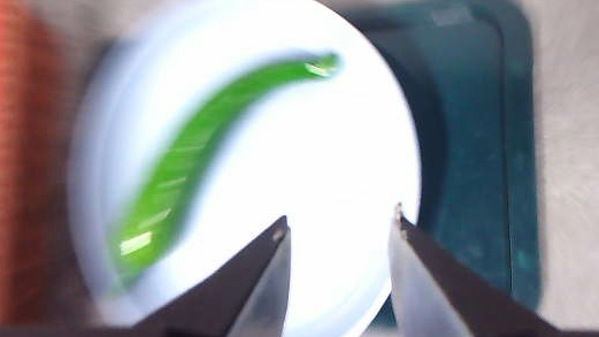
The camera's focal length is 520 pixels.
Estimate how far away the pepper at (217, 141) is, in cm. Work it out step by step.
Physical size ~ 14.7 cm
Edge pixels: (113, 255), (294, 58)
Size in pixels = sqrt((294 - 113)**2 + (255 - 58)**2) = 268 px
Distance from the camera = focal length * physical size / size in pixels = 520 * 14.7 / 268 = 28.5 cm
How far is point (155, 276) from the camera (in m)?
0.29
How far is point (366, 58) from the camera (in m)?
0.25
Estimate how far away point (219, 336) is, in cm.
7.6
